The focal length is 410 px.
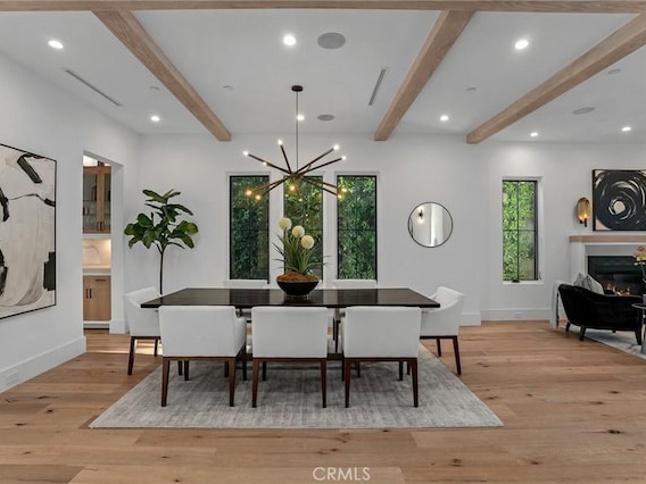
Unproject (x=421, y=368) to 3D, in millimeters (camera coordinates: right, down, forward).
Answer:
(975, 1262, 4105)

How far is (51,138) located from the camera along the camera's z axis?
4080 millimetres

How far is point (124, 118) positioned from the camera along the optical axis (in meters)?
5.29

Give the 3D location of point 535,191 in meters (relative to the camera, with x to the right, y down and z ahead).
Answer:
(3.49, -0.83, 6.87)

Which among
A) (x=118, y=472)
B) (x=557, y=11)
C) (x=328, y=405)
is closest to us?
(x=118, y=472)

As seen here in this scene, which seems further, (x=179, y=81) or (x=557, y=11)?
(x=179, y=81)

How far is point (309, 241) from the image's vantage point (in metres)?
3.71

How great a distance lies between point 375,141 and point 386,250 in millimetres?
1673

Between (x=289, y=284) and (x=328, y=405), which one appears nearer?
(x=328, y=405)

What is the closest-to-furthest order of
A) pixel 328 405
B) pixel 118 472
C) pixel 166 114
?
pixel 118 472 → pixel 328 405 → pixel 166 114

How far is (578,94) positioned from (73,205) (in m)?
5.73

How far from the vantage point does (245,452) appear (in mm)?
2459

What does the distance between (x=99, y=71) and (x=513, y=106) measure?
447cm

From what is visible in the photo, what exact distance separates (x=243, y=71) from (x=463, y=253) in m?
4.25

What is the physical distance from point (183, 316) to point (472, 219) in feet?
15.8

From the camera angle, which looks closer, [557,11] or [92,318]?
[557,11]

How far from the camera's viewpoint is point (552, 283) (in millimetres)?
6711

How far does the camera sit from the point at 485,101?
4807mm

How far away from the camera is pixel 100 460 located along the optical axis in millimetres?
2336

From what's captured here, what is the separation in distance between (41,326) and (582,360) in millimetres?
5524

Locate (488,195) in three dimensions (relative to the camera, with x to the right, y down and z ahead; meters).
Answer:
(2.59, -0.72, 6.52)

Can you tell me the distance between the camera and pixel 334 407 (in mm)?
3130

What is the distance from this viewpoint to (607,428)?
284 cm
